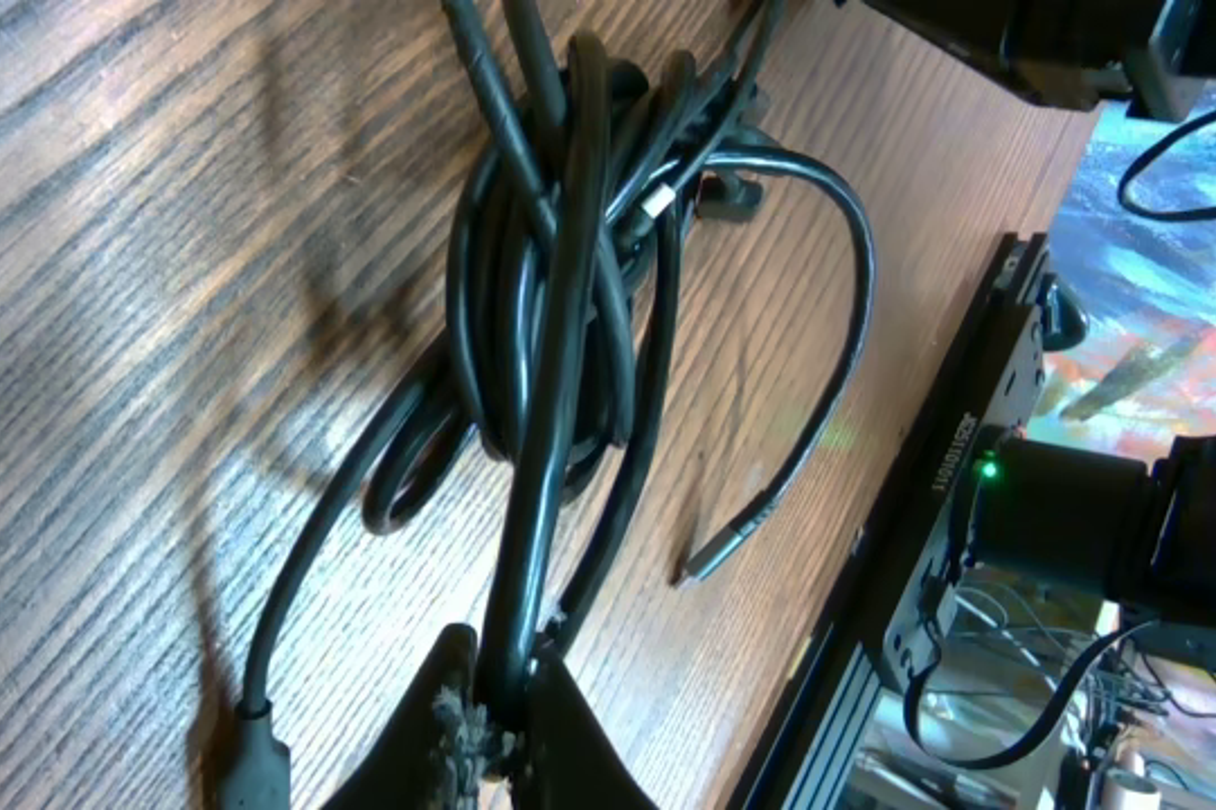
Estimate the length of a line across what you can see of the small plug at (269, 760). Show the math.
True size: about 1.1 cm
Edges: (233, 760), (289, 760)
Size in pixels = 289 - 233 = 56 px
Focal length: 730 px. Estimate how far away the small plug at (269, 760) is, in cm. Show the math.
Depth = focal length * true size / size in pixels = 730 * 1.1 / 56 = 14.3 cm
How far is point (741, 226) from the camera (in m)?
0.23
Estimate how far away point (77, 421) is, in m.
0.12
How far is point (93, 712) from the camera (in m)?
0.12
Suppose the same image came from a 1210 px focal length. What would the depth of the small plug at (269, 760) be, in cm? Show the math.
Depth = focal length * true size / size in pixels = 1210 * 1.1 / 56 = 23.8 cm
